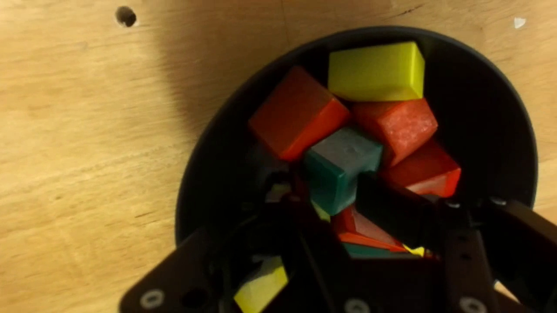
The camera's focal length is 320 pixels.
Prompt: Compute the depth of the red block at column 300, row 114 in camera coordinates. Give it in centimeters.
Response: ~15 cm.

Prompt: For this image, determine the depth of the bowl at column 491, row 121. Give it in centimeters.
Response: ~15 cm.

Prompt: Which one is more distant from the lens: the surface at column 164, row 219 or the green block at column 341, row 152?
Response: The surface at column 164, row 219.

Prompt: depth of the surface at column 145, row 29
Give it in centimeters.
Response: ~16 cm.

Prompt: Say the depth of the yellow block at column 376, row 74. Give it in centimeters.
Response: ~13 cm.

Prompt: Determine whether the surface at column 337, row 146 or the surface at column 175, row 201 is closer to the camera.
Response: The surface at column 337, row 146.

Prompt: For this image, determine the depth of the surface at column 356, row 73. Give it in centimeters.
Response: ~14 cm.

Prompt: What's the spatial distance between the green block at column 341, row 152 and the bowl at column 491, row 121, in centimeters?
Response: ~7 cm.

